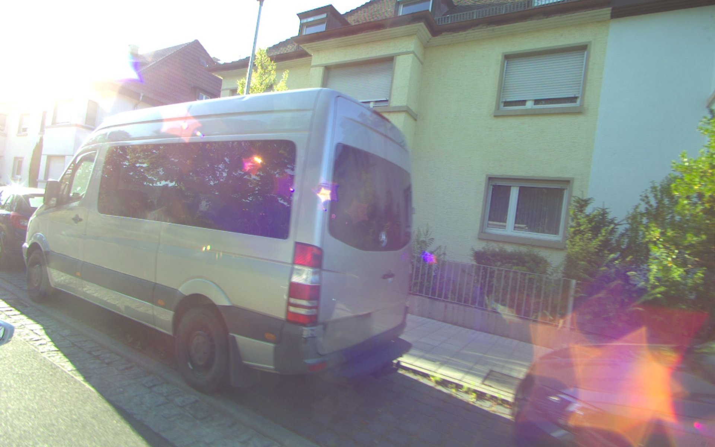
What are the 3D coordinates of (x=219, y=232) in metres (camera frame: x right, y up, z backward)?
(-1.18, 0.00, -3.12)

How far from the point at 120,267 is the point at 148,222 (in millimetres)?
676

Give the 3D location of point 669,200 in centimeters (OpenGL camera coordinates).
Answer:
(562, 57, -666)

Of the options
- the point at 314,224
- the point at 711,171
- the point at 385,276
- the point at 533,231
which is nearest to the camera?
the point at 314,224

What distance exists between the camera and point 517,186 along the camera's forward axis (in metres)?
9.12

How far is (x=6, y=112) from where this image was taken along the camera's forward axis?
27.7 meters

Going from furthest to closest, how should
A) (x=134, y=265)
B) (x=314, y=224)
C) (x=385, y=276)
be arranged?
(x=134, y=265), (x=385, y=276), (x=314, y=224)

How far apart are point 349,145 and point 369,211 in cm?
56

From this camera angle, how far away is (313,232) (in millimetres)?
2676

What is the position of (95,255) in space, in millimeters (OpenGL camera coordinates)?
(-2988, -240, -4171)

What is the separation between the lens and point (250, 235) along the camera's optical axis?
2.88 metres

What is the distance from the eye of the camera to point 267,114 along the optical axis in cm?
307

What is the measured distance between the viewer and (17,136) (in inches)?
1043

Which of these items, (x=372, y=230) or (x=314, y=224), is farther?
(x=372, y=230)

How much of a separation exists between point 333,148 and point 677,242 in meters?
5.32

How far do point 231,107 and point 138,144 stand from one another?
1379mm

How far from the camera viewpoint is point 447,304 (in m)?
6.72

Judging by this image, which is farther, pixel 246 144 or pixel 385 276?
pixel 385 276

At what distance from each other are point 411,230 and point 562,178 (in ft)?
20.2

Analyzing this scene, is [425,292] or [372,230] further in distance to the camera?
[425,292]

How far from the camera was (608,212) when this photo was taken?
7.94m

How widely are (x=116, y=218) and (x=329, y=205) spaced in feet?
8.84

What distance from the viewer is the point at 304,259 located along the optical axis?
2700 millimetres
